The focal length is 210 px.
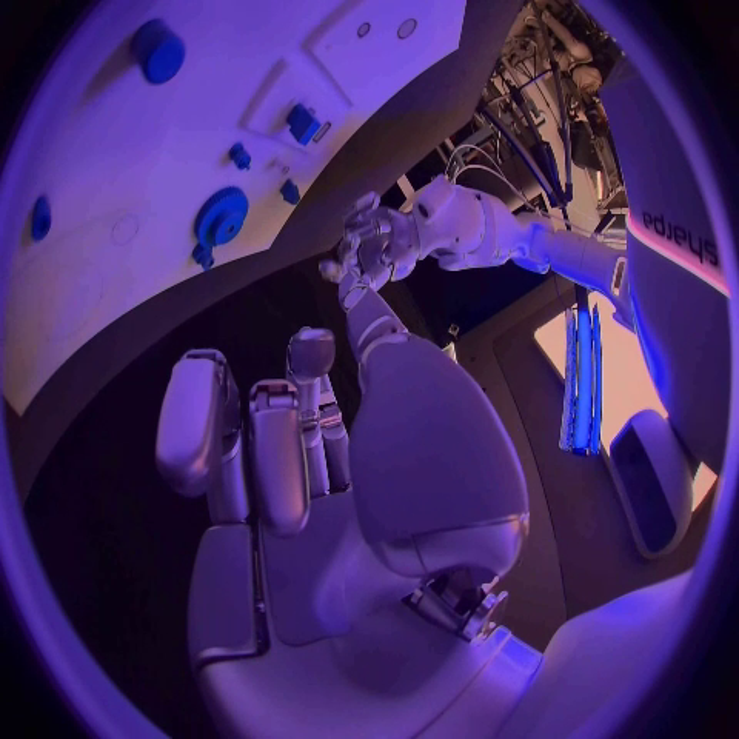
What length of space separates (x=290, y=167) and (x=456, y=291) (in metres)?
3.353

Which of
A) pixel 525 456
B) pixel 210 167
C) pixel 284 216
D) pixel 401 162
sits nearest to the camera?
pixel 210 167

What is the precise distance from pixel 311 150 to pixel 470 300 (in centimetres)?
338.5

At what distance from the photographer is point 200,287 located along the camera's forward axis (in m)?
0.254

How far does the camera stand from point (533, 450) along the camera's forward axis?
129.3cm

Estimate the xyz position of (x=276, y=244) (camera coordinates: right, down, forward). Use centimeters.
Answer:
(-17.3, -20.1, 36.8)

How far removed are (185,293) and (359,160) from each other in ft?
1.108

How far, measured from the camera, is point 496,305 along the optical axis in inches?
110.40

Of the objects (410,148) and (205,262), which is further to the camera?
(410,148)

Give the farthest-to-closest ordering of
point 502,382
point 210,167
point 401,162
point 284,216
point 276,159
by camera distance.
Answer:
point 502,382, point 401,162, point 284,216, point 276,159, point 210,167

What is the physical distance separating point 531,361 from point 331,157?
7.984 feet

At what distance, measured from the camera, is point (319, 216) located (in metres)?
0.416

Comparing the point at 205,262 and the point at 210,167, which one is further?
the point at 205,262

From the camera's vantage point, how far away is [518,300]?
2554 millimetres

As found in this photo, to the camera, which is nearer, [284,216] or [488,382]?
[284,216]

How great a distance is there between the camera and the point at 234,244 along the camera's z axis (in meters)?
0.235

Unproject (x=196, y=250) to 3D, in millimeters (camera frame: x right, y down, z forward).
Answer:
(-182, -104, 170)

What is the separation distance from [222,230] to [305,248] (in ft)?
1.316

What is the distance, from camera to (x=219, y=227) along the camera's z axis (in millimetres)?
157

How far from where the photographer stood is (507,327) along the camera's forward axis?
244.0cm

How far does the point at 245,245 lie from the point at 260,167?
12.6 cm

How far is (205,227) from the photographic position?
15.0 cm

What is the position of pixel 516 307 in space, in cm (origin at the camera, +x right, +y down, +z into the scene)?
(225.6, -72.9, 251.4)
